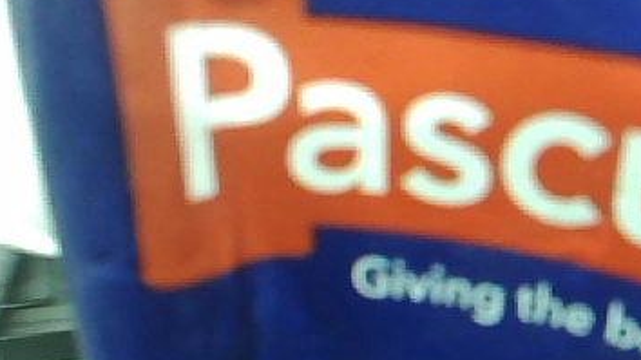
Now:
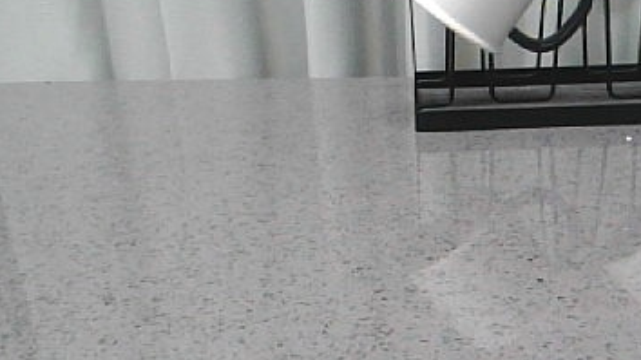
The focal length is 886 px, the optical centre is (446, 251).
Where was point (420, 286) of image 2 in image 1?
out of view
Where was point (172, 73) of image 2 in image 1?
out of view
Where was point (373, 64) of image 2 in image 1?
out of view
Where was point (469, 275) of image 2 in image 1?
out of view
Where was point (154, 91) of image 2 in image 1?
out of view
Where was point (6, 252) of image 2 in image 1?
out of view
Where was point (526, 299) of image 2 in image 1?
out of view
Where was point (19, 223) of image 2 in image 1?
out of view
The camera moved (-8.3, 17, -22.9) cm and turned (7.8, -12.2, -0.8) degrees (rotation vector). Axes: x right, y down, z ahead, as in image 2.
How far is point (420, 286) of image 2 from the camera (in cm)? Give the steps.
Match in image 1: out of view, so can't triangulate
Estimated depth ≈ 36.8 cm
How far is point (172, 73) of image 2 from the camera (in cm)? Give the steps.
Match in image 1: out of view, so can't triangulate
Estimated depth ≈ 76.1 cm
